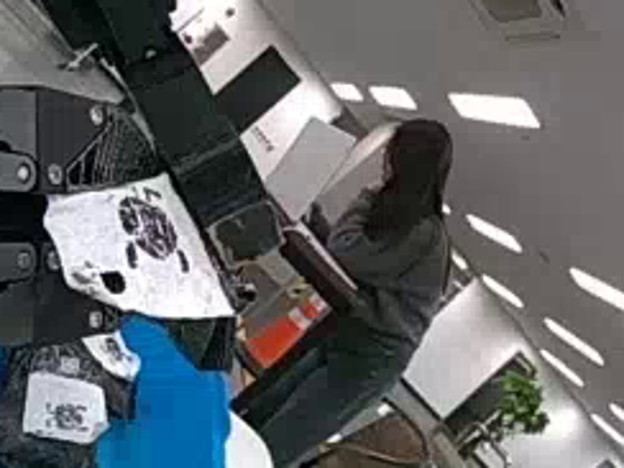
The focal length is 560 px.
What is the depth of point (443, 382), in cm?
864.2
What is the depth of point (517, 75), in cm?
393.1
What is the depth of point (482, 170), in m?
5.925
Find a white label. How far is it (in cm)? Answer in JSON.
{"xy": [65, 400], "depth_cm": 38.9}
